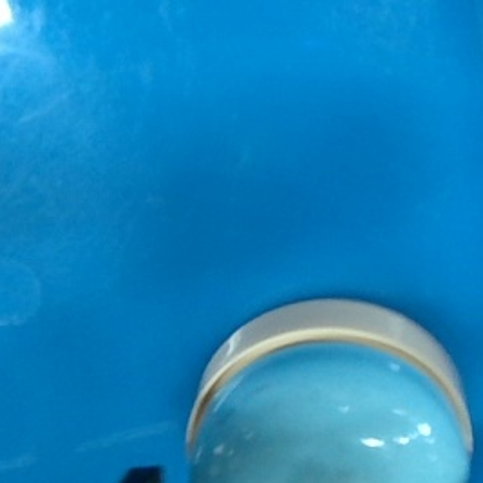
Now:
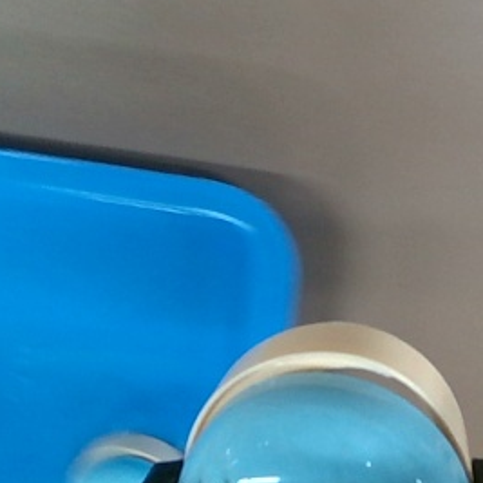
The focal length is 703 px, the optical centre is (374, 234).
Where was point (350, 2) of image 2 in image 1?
out of view
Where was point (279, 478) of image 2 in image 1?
moved
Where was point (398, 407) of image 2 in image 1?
moved
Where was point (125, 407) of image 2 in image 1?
[252, 248]
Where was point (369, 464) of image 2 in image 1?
moved
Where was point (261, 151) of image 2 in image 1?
out of view
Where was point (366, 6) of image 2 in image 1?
out of view
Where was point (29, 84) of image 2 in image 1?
out of view
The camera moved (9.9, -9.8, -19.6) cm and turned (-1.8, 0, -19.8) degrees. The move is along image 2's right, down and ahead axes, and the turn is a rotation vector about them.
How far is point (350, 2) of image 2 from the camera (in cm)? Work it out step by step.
Match in image 1: out of view, so can't triangulate
Estimated depth ≈ 28.3 cm
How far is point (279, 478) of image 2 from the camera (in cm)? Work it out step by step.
Match in image 1: it moved, so can't triangulate
Estimated depth ≈ 12.2 cm
